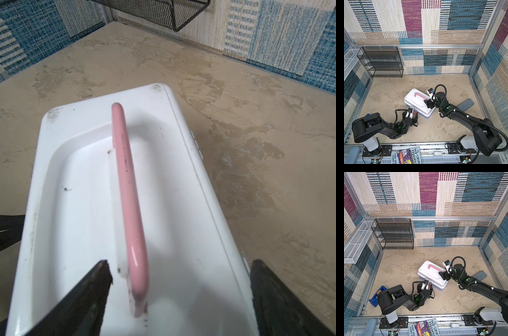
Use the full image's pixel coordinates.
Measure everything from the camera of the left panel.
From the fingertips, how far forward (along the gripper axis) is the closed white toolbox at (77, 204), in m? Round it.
0.06 m
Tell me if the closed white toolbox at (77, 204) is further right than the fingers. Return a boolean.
False
